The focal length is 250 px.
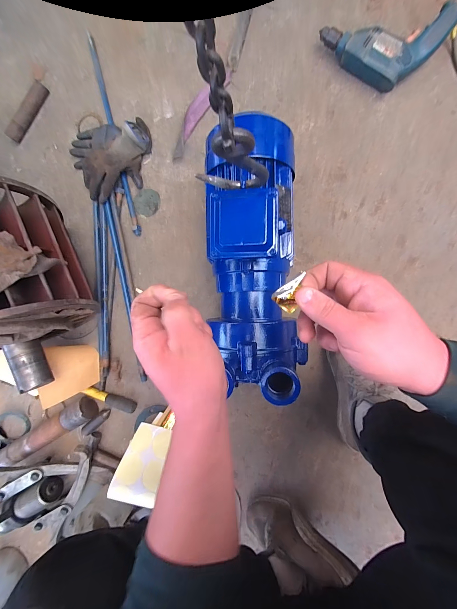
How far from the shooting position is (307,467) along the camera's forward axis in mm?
624

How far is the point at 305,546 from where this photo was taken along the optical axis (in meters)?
0.527

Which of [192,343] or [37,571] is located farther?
[37,571]

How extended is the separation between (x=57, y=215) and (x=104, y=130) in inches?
10.93

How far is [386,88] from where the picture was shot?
22.26 inches

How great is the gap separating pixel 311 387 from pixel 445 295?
1.231ft

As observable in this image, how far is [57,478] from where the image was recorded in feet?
2.187

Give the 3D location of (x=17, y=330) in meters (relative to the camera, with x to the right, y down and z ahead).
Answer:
(-0.394, 0.048, 0.462)

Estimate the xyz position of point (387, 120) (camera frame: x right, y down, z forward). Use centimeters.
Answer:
(37.2, -43.1, 57.9)

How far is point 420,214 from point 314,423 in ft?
1.835

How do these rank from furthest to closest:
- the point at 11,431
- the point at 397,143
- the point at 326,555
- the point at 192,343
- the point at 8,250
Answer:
the point at 11,431, the point at 397,143, the point at 326,555, the point at 8,250, the point at 192,343

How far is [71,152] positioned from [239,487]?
102.8 centimetres

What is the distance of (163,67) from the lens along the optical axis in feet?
2.208

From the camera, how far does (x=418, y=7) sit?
22.39 inches

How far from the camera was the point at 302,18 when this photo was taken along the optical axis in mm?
604

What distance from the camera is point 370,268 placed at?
586mm

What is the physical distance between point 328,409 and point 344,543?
0.334 m

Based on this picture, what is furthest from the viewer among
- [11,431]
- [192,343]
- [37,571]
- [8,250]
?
[11,431]

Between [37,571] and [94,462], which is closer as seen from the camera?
[37,571]

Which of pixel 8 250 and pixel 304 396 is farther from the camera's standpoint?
pixel 304 396

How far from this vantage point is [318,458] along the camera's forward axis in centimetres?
62.2

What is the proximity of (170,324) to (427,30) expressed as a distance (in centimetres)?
82.0

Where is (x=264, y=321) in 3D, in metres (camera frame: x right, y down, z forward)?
(0.071, 0.032, 0.483)
